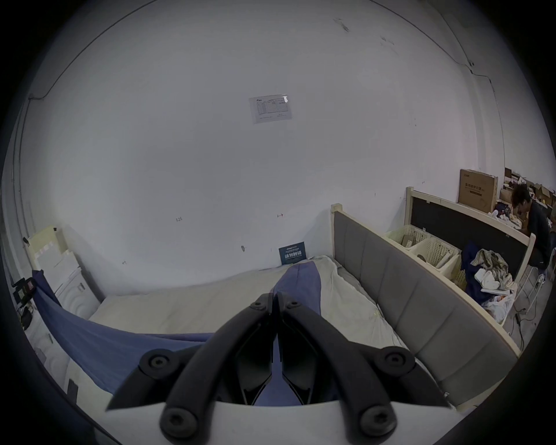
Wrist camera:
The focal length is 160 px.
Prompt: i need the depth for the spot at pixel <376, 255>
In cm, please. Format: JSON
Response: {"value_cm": 58.1}

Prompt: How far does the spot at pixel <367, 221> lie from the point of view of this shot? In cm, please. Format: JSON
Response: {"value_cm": 113.7}

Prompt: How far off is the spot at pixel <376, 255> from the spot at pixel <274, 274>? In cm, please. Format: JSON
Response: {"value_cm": 60.6}

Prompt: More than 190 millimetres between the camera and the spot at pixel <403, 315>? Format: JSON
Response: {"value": true}

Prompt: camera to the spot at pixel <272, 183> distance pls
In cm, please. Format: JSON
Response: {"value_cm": 91.8}

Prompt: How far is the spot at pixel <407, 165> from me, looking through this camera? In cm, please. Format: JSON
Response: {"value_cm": 105.9}

